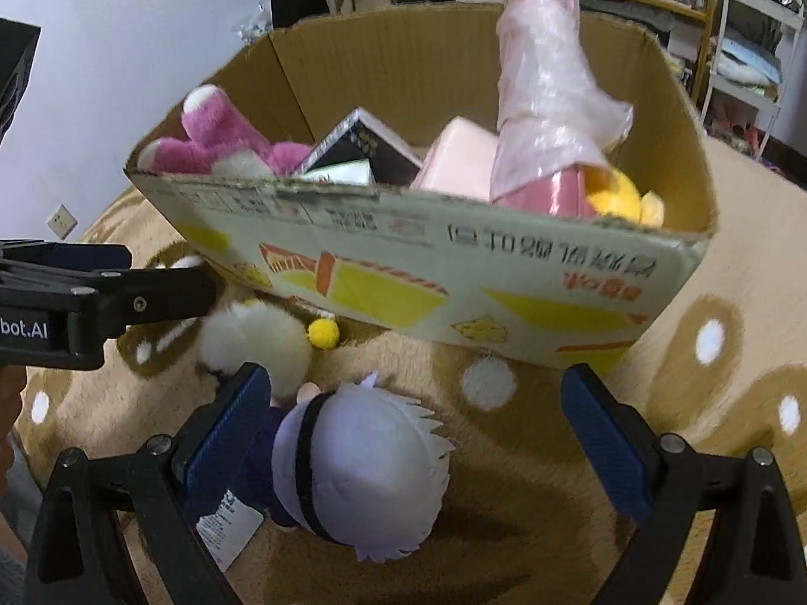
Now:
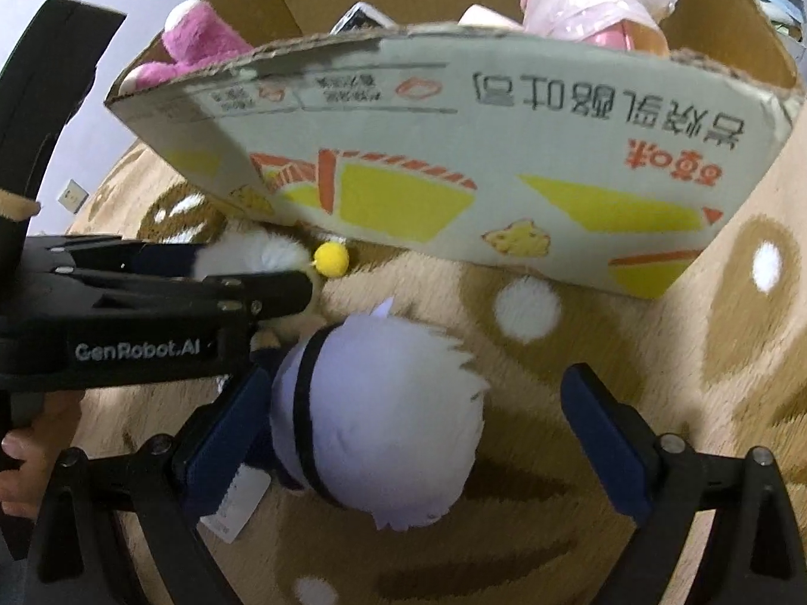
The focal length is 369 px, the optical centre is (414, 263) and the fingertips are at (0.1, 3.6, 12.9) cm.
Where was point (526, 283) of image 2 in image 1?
[488, 362]
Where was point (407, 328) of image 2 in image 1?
[389, 398]
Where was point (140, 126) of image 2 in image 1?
[157, 198]
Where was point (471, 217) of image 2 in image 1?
[442, 312]
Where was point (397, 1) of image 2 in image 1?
[391, 93]
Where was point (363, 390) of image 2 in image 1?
[353, 445]
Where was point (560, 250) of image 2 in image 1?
[515, 339]
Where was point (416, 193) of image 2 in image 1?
[399, 293]
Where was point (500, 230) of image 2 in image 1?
[466, 322]
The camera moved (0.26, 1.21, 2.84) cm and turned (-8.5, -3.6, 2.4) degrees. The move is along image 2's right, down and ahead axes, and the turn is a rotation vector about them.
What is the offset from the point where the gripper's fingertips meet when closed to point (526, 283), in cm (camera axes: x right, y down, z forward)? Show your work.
Match in image 1: (488, 362)
Lens distortion: too large to triangulate
Depth ~ 14.6 cm
Right of the camera ~ 4.6 cm
Down from the camera ~ 0.8 cm
Offset = (right, down, depth) - fingertips = (4.6, 0.8, 14.6) - (0.1, 3.6, 12.9) = (4.5, -2.8, 1.7) cm
Between the fingers? no
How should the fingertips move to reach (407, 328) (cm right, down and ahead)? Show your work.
Match in image 1: (389, 398)
Lens distortion: too large to triangulate
Depth ~ 11.8 cm
Right of the camera = (x - centre x) * depth / focal length = (407 - 414) * 11.8 / 369 = -0.2 cm
Down from the camera = (y - centre y) * depth / focal length = (328 - 263) * 11.8 / 369 = 2.1 cm
Offset = (right, down, depth) - fingertips = (-0.2, 2.1, 11.8) - (0.1, 3.6, 12.9) = (-0.3, -1.5, -1.1) cm
Between the fingers? maybe
